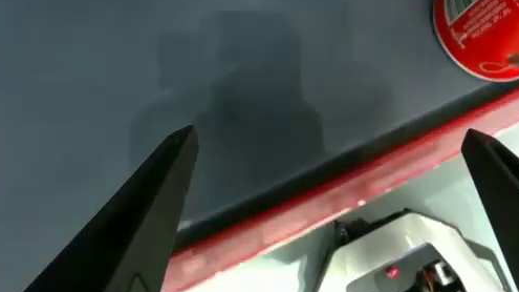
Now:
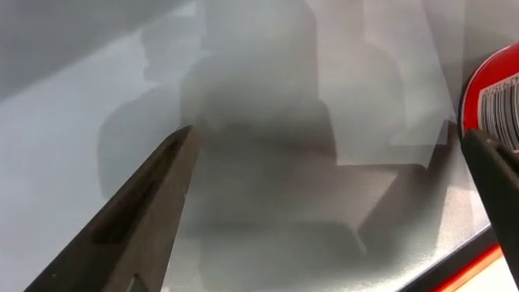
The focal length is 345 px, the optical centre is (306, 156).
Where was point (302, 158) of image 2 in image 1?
[342, 13]
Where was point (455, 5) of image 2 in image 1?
out of view
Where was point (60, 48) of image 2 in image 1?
out of view
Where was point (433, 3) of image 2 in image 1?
out of view
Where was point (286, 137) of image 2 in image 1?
out of view
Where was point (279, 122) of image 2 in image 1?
out of view
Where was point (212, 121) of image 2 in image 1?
out of view
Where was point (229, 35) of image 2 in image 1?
out of view
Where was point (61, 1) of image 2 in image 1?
out of view
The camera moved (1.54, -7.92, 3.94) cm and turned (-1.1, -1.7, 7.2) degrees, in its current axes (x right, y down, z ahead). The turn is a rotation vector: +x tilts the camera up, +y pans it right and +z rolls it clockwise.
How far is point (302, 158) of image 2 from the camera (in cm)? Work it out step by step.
Same point in image 1: (342, 13)
Lens distortion: small
Without the rotation = (342, 13) rotated by (1.1, 1.7, -7.2) degrees = (334, 1)
Parallax in y = 1 - 158 = -157 px
Pixels from centre = 1 - 156 = -155 px
Depth = (focal length · move down - pixels from centre · move ahead) / parallax = (345 · (-7.92) - (-155) · 3.94) / (-157) = (-2732.4 - (-610.7)) / (-157) = -2121.7 / (-157) = 13.5 cm
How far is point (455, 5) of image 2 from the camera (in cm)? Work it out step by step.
Same point in image 1: out of view, so can't triangulate
Estimated depth ≈ 14.5 cm
